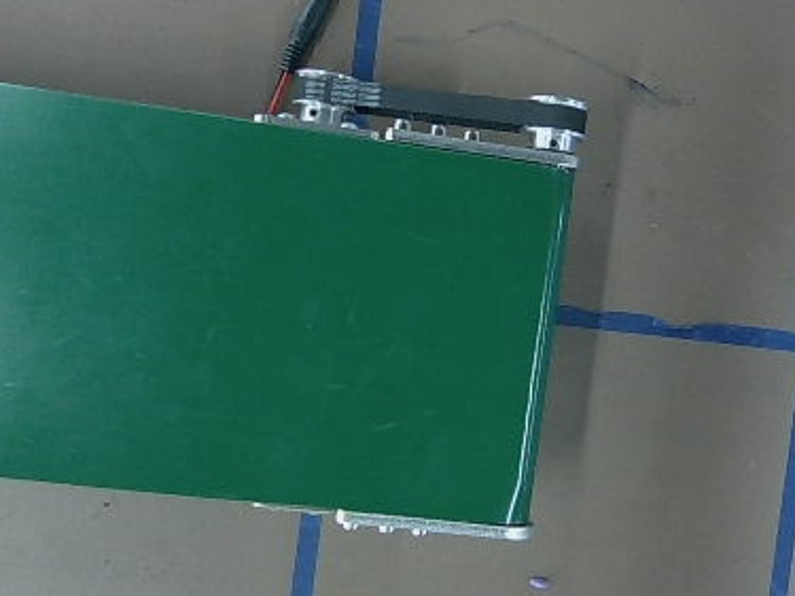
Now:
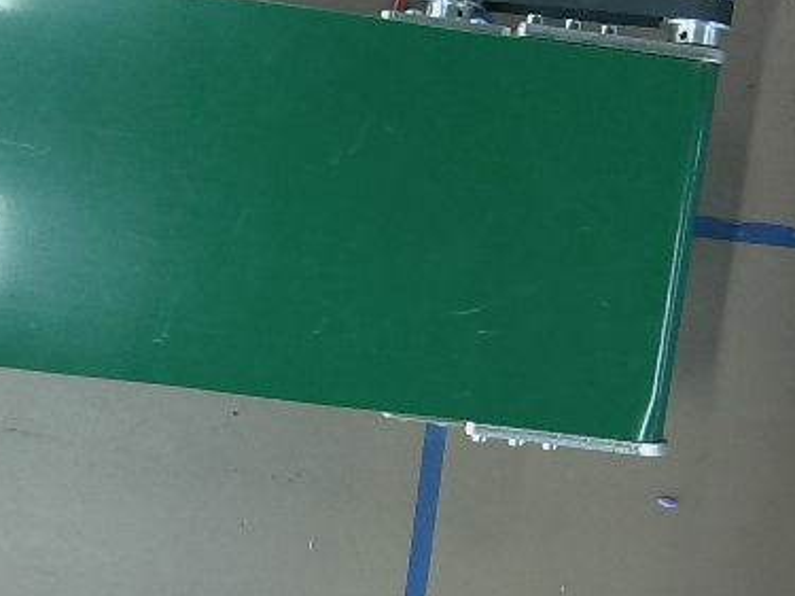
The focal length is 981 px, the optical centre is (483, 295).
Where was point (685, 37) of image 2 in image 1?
[543, 143]
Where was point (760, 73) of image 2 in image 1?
[617, 172]
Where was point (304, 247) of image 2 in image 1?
[174, 341]
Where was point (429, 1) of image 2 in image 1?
[302, 104]
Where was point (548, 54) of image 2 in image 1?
[413, 157]
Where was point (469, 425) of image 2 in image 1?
[340, 513]
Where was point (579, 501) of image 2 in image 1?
[453, 584]
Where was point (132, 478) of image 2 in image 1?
out of view
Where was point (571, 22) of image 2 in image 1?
[436, 127]
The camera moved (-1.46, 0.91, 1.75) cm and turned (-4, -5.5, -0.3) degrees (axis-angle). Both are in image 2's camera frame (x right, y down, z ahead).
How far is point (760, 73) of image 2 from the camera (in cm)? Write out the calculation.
In image 1: (617, 172)
Lens distortion: small
Corrected for the turn = (617, 172) rotated by (4, 5.5, 0.3) degrees = (718, 100)
Parallax in x = 718 - 760 = -42 px
Pixels from centre = 718 - 483 = 235 px
Depth = (focal length * move right - pixels from centre * move ahead) / parallax = (981 * (-1.46) - 235 * 1.75) / (-42) = (-1432.26 - 411.25) / (-42) = -1843.51 / (-42) = 43.9 cm
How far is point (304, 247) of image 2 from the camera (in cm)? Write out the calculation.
In image 1: (174, 341)
Lens distortion: small
Corrected for the turn = (174, 341) rotated by (4, 5.5, 0.3) degrees = (275, 271)
Parallax in x = 275 - 304 = -29 px
Pixels from centre = 275 - 483 = -208 px
Depth = (focal length * move right - pixels from centre * move ahead) / parallax = (981 * (-1.46) - (-208) * 1.75) / (-29) = (-1432.26 - (-364)) / (-29) = -1068.26 / (-29) = 36.8 cm
